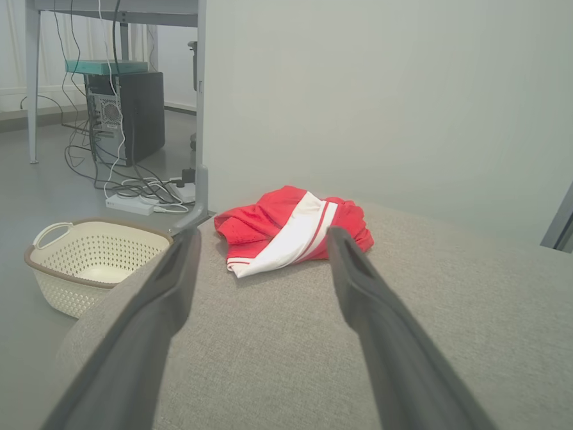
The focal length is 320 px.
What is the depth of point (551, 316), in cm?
30.5
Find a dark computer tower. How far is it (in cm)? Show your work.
Pixel: (139, 86)
Edge pixels: (123, 74), (127, 166)
Apparent span = √((127 − 123)² + (166 − 74)²) = 92 px
Physical span ≈ 45.4 cm
Distance = focal length × physical span / apparent span = 320 × 45.4 / 92 = 157.9 cm
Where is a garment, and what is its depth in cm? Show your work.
Pixel: (273, 230)
Edge pixels: (226, 239), (362, 211)
Apparent span = √((362 − 226)² + (239 − 211)²) = 139 px
Physical span ≈ 16.5 cm
Distance = focal length × physical span / apparent span = 320 × 16.5 / 139 = 38.0 cm
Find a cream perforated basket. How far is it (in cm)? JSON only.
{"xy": [91, 257], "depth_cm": 88.1}
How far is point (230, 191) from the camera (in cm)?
105.1
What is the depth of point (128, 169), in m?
1.66
